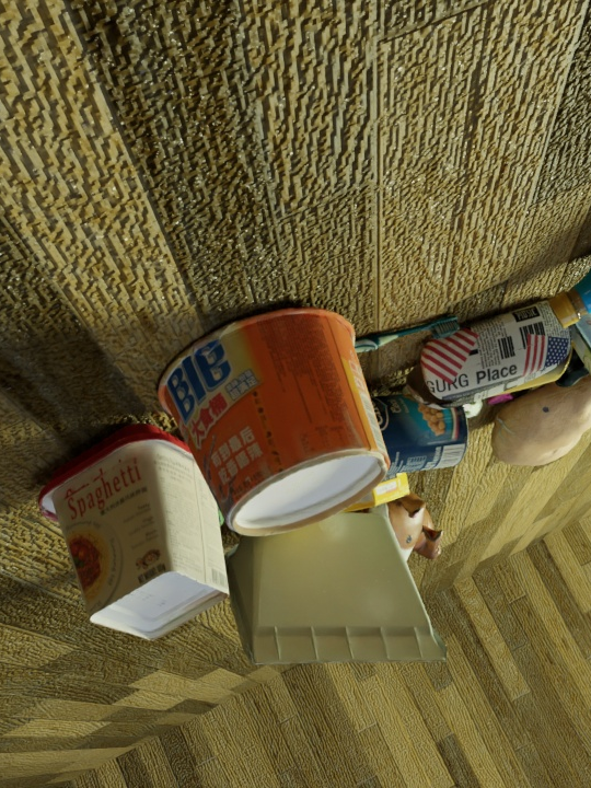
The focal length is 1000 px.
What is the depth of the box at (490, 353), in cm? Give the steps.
Opposite edges: (412, 382), (569, 333)
Physical span across the view: about 15.3 cm
Apparent span = sqrt((569 - 412)^2 + (382 - 333)^2) = 164 px
Depth = focal length * physical span / apparent span = 1000 * 15.3 / 164 = 93.3 cm
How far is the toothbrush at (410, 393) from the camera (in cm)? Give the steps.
Opposite edges: (403, 392), (482, 407)
Physical span across the view: about 8.6 cm
Apparent span = sqrt((482 - 403)^2 + (407 - 392)^2) = 80 px
Depth = focal length * physical span / apparent span = 1000 * 8.6 / 80 = 107.5 cm
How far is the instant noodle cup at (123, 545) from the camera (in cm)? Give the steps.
Opposite edges: (99, 444), (180, 626)
Physical span across the view: about 15.0 cm
Apparent span = sqrt((180 - 99)^2 + (626 - 444)^2) = 199 px
Depth = focal length * physical span / apparent span = 1000 * 15.0 / 199 = 75.4 cm
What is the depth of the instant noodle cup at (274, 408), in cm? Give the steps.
Opposite edges: (243, 319), (303, 526)
Physical span across the view: about 15.4 cm
Apparent span = sqrt((303 - 243)^2 + (526 - 319)^2) = 216 px
Depth = focal length * physical span / apparent span = 1000 * 15.4 / 216 = 71.3 cm
